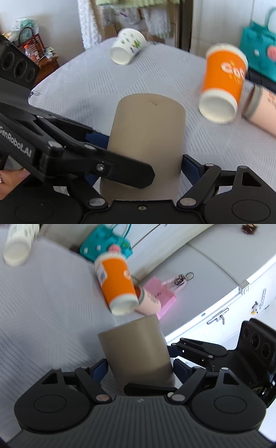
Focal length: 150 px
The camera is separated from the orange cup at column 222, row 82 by 20 cm.
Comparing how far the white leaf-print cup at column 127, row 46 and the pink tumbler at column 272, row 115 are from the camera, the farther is the white leaf-print cup.
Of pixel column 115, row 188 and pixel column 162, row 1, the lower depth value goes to pixel column 115, row 188.
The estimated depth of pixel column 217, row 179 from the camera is 7 cm.
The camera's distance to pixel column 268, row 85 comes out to 54 cm.
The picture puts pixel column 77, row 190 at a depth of 6 cm.
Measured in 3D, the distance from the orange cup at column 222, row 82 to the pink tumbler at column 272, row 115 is 10 cm.
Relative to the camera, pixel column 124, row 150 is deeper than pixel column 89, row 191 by 4 cm.
